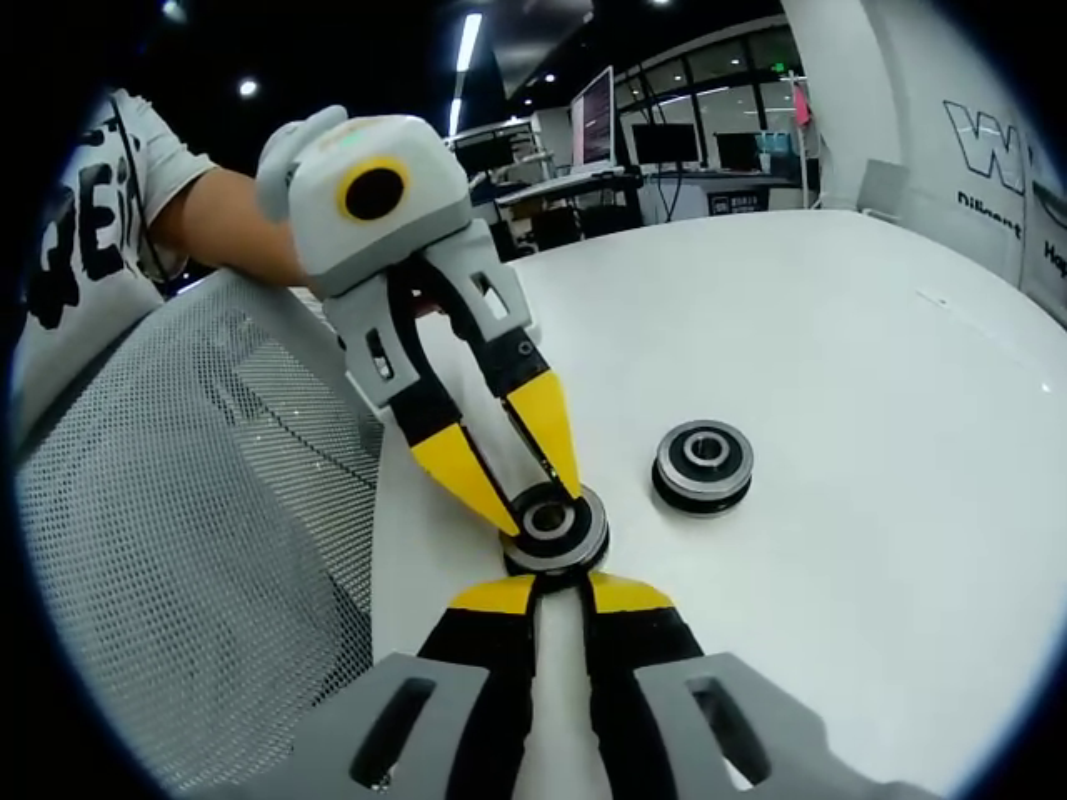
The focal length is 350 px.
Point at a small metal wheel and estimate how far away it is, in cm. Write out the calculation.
Location: (561, 542)
Edge pixels: (521, 529), (609, 537)
Apparent size = √((609 - 521)² + (537 - 529)²) = 88 px
Physical size ≈ 3.2 cm
Distance from the camera = focal length · physical size / apparent size = 350 · 3.2 / 88 = 12.7 cm
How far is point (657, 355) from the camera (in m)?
0.23
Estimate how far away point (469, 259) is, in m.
0.14
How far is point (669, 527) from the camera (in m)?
0.13
